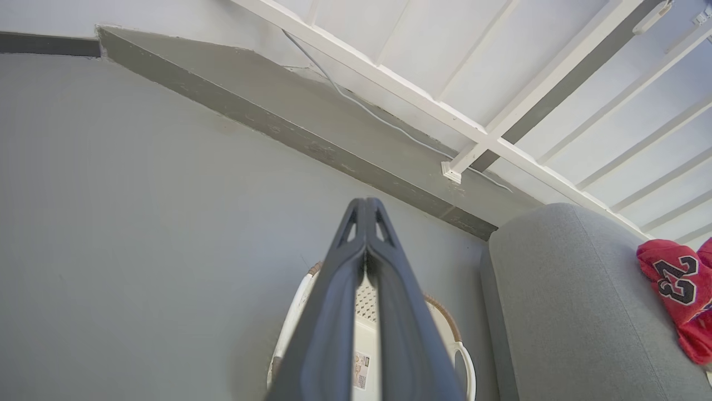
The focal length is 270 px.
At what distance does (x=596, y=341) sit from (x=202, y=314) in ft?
2.08

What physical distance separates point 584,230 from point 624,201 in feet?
2.09

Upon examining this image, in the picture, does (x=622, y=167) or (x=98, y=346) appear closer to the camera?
(x=98, y=346)

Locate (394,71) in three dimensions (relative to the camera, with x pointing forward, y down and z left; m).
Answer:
(0.780, -0.340, -0.106)

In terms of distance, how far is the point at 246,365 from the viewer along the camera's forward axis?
413 mm

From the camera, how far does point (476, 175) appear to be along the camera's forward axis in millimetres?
1024

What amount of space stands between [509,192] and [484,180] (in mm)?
131

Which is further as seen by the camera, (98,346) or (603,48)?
(603,48)

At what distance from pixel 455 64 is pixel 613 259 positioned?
22.96 inches

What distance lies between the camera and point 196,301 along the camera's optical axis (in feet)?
1.43

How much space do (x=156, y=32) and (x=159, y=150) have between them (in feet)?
1.13

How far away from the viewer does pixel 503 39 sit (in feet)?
2.41

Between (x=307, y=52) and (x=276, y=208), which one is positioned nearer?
(x=276, y=208)

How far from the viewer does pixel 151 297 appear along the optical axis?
1.338 ft

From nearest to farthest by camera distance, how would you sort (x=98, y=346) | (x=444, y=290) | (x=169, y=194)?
1. (x=98, y=346)
2. (x=169, y=194)
3. (x=444, y=290)

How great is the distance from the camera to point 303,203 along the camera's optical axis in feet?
2.17

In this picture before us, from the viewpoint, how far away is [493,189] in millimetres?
1020

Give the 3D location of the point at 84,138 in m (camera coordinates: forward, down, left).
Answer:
(0.507, -0.099, 0.537)

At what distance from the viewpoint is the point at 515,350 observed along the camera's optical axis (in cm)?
52.4

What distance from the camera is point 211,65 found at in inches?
27.57

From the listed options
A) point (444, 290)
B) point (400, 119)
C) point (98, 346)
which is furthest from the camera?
point (400, 119)

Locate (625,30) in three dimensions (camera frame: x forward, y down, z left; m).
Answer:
(0.722, -0.445, -0.752)

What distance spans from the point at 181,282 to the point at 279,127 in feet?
1.42
